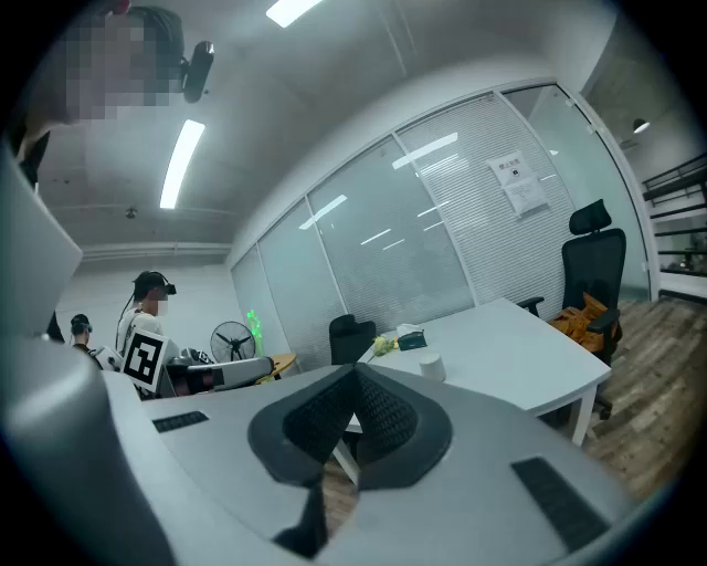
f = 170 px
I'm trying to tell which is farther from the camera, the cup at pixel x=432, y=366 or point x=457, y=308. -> point x=457, y=308
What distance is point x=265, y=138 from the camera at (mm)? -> 1726 mm
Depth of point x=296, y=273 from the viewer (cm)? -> 185.4 cm
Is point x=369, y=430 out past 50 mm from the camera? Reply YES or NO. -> YES
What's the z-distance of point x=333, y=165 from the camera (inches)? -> 59.9 in
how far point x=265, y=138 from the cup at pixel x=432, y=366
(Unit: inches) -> 117.2 in
